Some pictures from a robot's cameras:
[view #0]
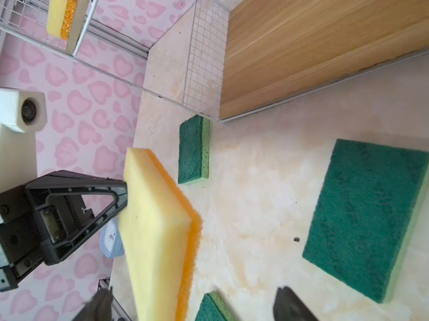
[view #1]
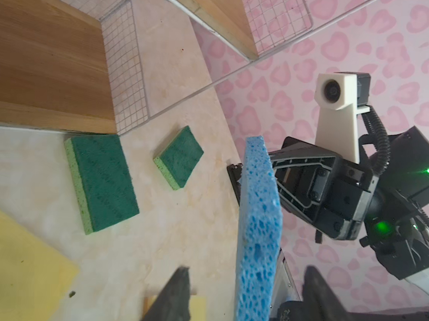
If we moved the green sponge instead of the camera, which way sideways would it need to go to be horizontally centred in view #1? right
